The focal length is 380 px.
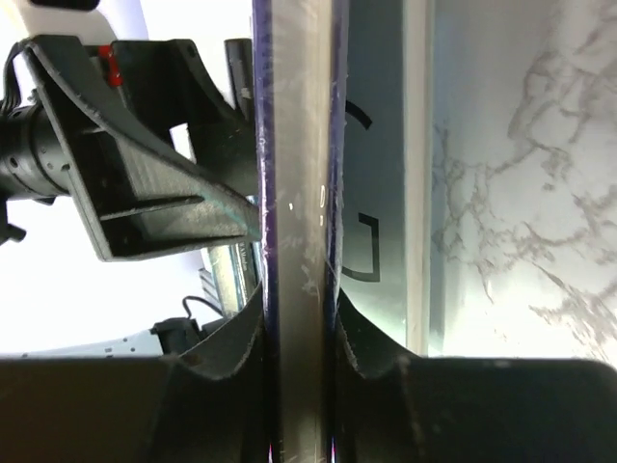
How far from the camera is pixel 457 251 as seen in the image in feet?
0.644

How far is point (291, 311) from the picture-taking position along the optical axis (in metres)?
0.085

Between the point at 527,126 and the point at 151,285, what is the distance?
834 millimetres

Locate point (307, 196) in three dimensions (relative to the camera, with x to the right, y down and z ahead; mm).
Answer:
(0, -8, 79)

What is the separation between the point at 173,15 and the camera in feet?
1.811

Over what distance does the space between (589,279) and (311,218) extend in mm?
127

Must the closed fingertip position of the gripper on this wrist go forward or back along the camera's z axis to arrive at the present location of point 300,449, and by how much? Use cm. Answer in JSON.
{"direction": "back", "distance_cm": 5.6}

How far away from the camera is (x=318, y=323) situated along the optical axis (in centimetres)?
8.6

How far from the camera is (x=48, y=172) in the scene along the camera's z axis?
209 mm

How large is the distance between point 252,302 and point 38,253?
802mm

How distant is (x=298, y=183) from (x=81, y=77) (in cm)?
13.3

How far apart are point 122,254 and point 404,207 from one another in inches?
5.35

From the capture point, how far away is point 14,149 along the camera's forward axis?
0.209m

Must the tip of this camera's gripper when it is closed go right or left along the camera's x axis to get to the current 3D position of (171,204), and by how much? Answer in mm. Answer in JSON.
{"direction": "left", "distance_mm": 61}

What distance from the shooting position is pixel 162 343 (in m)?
0.524

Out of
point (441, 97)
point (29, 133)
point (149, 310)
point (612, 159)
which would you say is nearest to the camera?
point (612, 159)

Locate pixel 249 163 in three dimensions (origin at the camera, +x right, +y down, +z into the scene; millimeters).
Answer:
(-37, -44, 242)

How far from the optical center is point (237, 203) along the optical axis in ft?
0.557

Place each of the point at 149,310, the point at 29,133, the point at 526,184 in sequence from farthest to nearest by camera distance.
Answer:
the point at 149,310 > the point at 29,133 > the point at 526,184

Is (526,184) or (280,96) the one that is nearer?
(280,96)

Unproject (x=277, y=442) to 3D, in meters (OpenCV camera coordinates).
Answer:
(-0.007, 0.051, 0.091)

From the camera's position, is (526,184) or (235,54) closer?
(526,184)

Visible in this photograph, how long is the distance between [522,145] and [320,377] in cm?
12.8

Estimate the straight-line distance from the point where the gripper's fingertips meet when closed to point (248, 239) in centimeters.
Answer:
4.1

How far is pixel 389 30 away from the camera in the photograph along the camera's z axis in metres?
0.155

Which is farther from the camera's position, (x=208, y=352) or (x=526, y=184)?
(x=526, y=184)

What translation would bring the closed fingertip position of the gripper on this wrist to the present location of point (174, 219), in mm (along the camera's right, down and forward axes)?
(-61, -27, 31)
